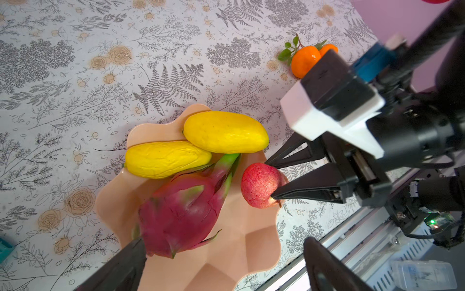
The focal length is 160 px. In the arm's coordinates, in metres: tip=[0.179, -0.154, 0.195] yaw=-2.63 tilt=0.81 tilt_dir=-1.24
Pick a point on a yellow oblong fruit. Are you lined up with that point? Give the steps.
Yellow oblong fruit: pixel (157, 160)
Going straight down, the gripper lands at: (208, 227)
Gap right in the image ≈ -0.069 m
Gap up in the image ≈ 0.078 m
Image right, in the arm's axes = (cos(yaw), sin(yaw)) = (cos(-2.63), sin(-2.63)) = (-0.872, -0.490)
Image up, in the arm's axes = (-sin(yaw), cos(yaw)) = (0.490, -0.872)
Move = gap right * image right + gap up * image up = -0.069 * (-0.872, -0.490) + 0.078 * (0.490, -0.872) = (0.098, -0.034) m
New position = tip + move = (0.179, -0.154) + (0.098, -0.034) = (0.277, -0.188) m
Distance to move = sqrt(0.098^2 + (-0.034)^2) = 0.104 m
Lined up (within 0.02 m)? 0.104 >= 0.02, so no
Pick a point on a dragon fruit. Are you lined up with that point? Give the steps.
Dragon fruit: pixel (178, 214)
Going straight down, the gripper lands at: (208, 227)
Gap right in the image ≈ -0.035 m
Gap up in the image ≈ 0.015 m
Image right, in the arm's axes = (cos(yaw), sin(yaw)) = (cos(-2.63), sin(-2.63)) = (-0.872, -0.490)
Image up, in the arm's axes = (-sin(yaw), cos(yaw)) = (0.490, -0.872)
Move = gap right * image right + gap up * image up = -0.035 * (-0.872, -0.490) + 0.015 * (0.490, -0.872) = (0.038, 0.004) m
New position = tip + move = (0.179, -0.154) + (0.038, 0.004) = (0.217, -0.150) m
Distance to move = sqrt(0.038^2 + 0.004^2) = 0.038 m
Lined up (within 0.02 m)? 0.038 >= 0.02, so no
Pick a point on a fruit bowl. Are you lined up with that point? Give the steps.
Fruit bowl: pixel (244, 251)
Going straight down, the gripper lands at: (208, 227)
Gap right in the image ≈ 0.058 m
Gap up in the image ≈ -0.035 m
Image right, in the arm's axes = (cos(yaw), sin(yaw)) = (cos(-2.63), sin(-2.63)) = (-0.872, -0.490)
Image up, in the arm's axes = (-sin(yaw), cos(yaw)) = (0.490, -0.872)
Move = gap right * image right + gap up * image up = 0.058 * (-0.872, -0.490) + (-0.035) * (0.490, -0.872) = (-0.068, 0.002) m
New position = tip + move = (0.179, -0.154) + (-0.068, 0.002) = (0.111, -0.152) m
Distance to move = sqrt((-0.068)^2 + 0.002^2) = 0.068 m
Lined up (within 0.02 m)? 0.068 >= 0.02, so no
